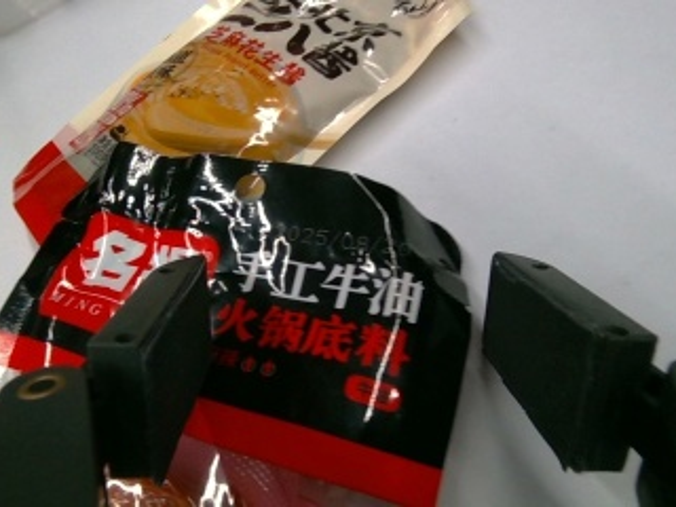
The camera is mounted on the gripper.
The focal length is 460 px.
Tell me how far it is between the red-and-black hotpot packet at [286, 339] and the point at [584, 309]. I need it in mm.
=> around 55mm
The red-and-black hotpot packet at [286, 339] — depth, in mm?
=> around 97mm
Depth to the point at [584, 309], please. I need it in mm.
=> around 70mm
